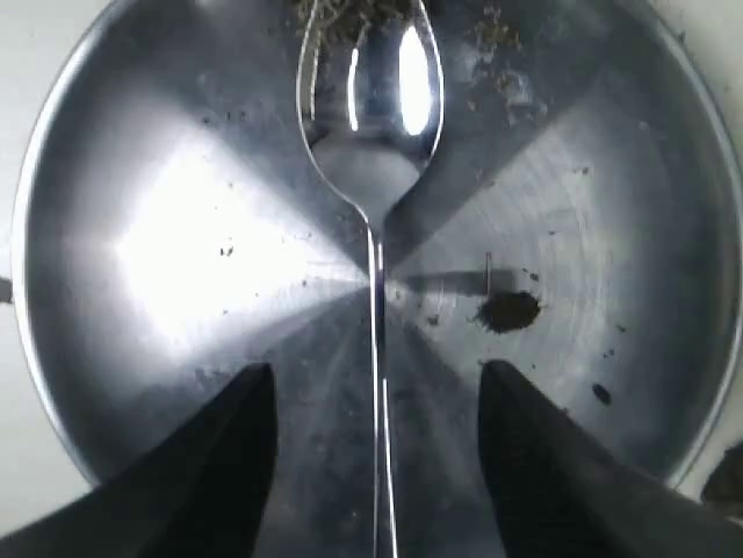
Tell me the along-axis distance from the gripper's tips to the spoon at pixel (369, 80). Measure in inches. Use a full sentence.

The forward distance from the fingertips along the approach axis to the spoon at pixel (369, 80) is 1.9 inches.

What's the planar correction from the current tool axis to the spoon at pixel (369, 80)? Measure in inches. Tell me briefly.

Go 0.1 inches left and 2.4 inches up.

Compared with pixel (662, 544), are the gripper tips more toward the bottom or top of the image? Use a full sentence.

The gripper tips are nearer the top of the image than pixel (662, 544).

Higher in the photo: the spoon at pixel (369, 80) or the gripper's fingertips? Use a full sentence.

The spoon at pixel (369, 80) is higher in the photo.

